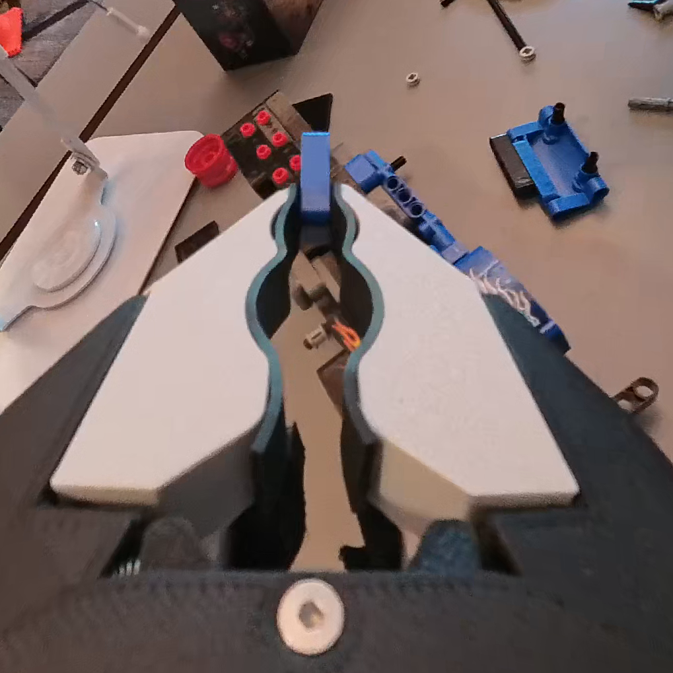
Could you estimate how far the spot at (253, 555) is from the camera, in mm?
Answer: 235 millimetres or so.
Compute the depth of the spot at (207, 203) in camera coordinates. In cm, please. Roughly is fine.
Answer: I'd say 34 centimetres.
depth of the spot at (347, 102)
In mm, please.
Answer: It's 321 millimetres away.
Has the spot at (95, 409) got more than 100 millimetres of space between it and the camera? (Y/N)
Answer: N
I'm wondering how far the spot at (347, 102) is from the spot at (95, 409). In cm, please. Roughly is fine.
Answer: Estimated: 30 centimetres.
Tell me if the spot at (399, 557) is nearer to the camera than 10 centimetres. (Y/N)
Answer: N
